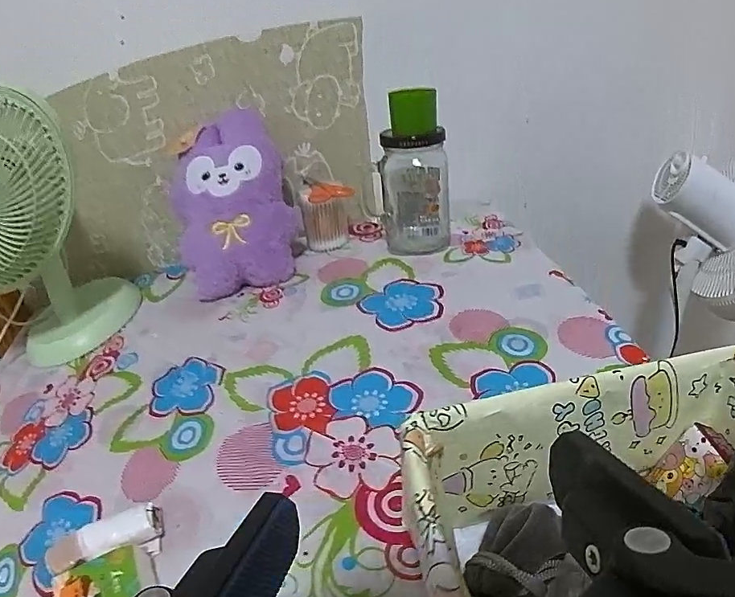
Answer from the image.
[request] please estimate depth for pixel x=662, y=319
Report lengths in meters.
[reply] 0.890 m
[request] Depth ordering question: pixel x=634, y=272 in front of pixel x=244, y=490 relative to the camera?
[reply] nope
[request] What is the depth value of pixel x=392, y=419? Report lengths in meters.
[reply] 0.349 m
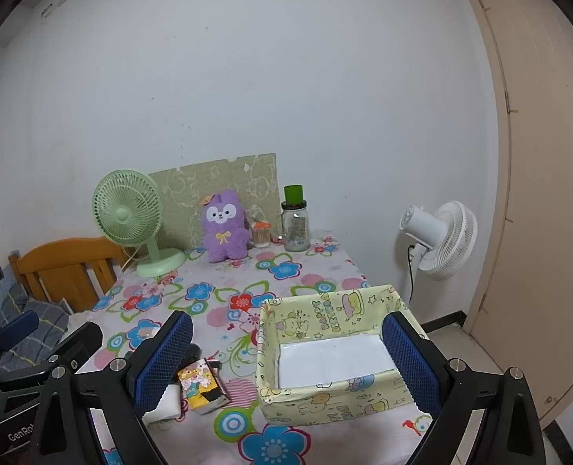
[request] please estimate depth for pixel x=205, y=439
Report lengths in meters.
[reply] 0.206 m
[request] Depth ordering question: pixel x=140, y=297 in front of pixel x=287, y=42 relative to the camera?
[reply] yep
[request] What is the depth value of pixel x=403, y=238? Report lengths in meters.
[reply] 0.898 m
